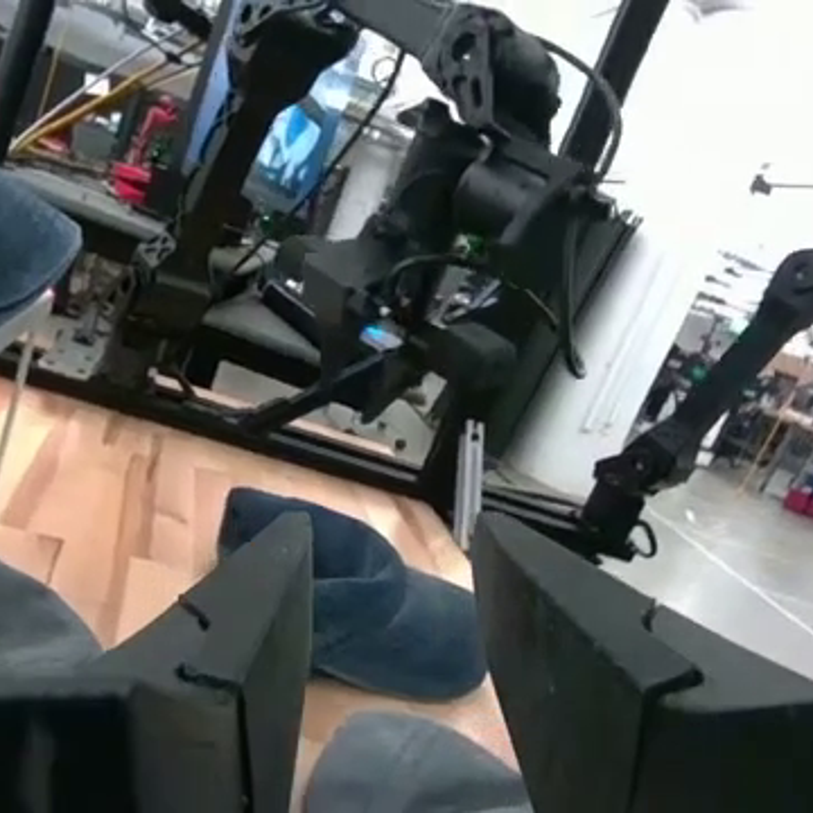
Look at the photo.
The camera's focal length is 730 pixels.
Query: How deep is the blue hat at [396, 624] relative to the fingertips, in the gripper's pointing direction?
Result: Approx. 26.3 centimetres.
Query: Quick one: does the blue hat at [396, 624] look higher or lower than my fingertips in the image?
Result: Lower.
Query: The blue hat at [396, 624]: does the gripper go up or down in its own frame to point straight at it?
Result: Down.
